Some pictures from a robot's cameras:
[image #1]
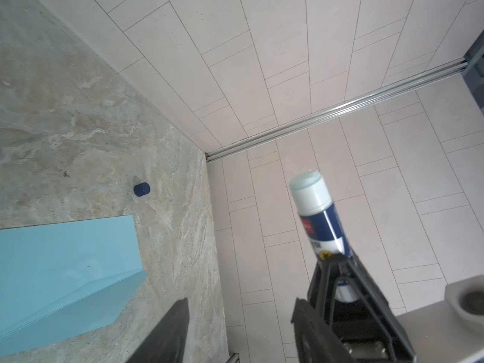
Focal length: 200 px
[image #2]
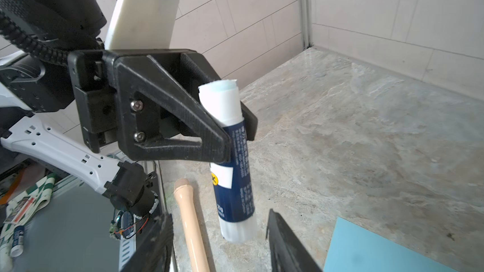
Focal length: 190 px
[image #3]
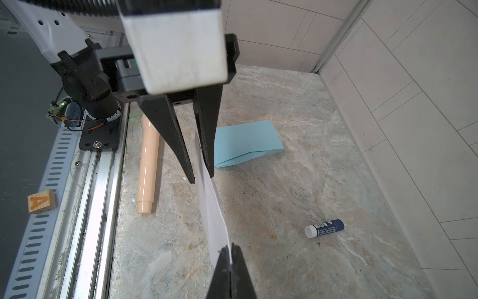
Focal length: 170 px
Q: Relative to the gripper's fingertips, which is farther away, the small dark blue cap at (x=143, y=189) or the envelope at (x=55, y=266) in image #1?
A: The small dark blue cap
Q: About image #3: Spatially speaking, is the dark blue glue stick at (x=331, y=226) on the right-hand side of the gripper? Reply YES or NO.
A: YES
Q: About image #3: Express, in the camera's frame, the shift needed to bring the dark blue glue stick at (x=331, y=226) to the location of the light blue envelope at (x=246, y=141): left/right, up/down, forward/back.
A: 196 mm left; 198 mm up; 80 mm forward
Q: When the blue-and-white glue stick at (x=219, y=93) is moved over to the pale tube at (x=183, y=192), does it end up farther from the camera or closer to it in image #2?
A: Farther
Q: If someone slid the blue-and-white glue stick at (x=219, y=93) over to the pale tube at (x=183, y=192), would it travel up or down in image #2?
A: Down
